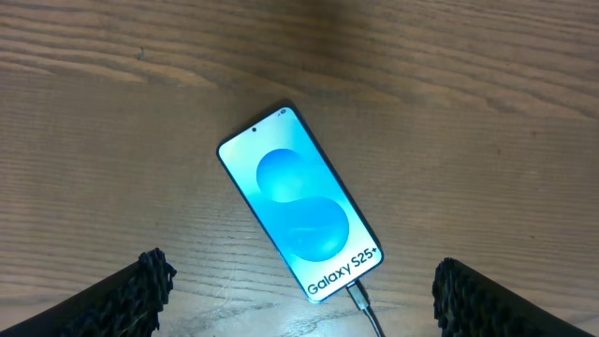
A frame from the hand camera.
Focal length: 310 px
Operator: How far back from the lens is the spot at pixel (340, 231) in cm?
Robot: The camera is 25.3 centimeters from the spot at pixel (340, 231).
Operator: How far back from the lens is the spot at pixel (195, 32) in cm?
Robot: The camera is 25.6 centimeters from the spot at pixel (195, 32).
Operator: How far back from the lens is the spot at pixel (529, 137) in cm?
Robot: The camera is 27.5 centimeters from the spot at pixel (529, 137).
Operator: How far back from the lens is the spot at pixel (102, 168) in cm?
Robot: The camera is 25.0 centimeters from the spot at pixel (102, 168).
